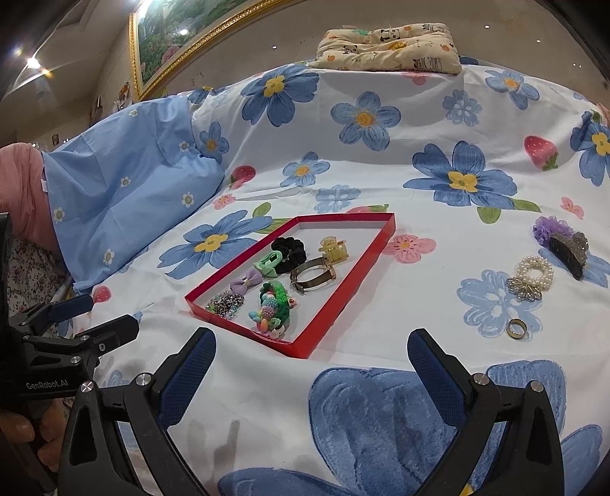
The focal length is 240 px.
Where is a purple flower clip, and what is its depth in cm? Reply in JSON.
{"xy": [252, 277], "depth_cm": 33.9}
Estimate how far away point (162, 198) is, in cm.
62.5
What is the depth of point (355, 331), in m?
0.21
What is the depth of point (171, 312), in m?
0.25
